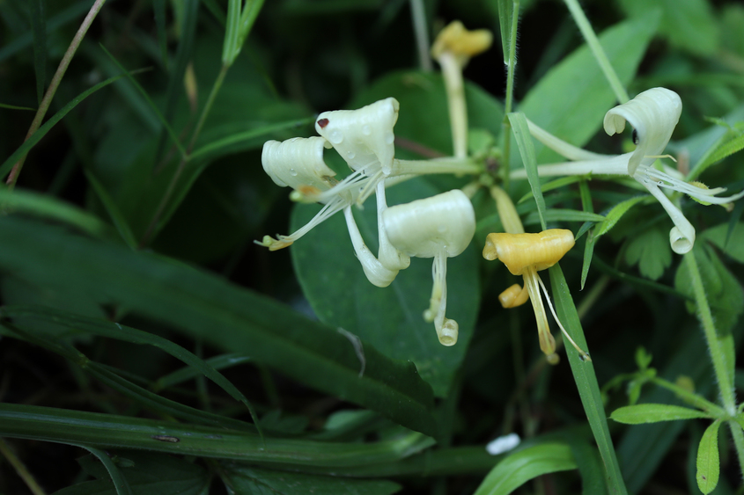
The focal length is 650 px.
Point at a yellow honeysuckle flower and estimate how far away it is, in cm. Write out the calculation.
Position in the image: (529, 266)
Edge pixels: (520, 234), (556, 361)
Size in pixels = sqrt((556 - 520)**2 + (361 - 234)**2) = 132 px
Actual size ~ 2.6 cm
Distance from the camera = focal length * actual size / size in pixels = 650 * 2.6 / 132 = 12.8 cm
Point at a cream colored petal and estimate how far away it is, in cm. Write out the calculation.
Position in the image: (432, 225)
Edge pixels: (385, 230), (475, 219)
Size in pixels = sqrt((475 - 385)**2 + (230 - 219)**2) = 91 px
Actual size ~ 1.7 cm
Distance from the camera = focal length * actual size / size in pixels = 650 * 1.7 / 91 = 12.1 cm
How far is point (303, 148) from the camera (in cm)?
13.1
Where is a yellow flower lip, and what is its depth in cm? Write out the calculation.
Position in the image: (528, 249)
Edge pixels: (482, 253), (572, 244)
Size in pixels = sqrt((572 - 482)**2 + (253 - 244)**2) = 90 px
Actual size ~ 1.8 cm
Distance from the camera = focal length * actual size / size in pixels = 650 * 1.8 / 90 = 13.0 cm
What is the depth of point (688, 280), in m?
0.149
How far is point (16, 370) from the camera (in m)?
0.182
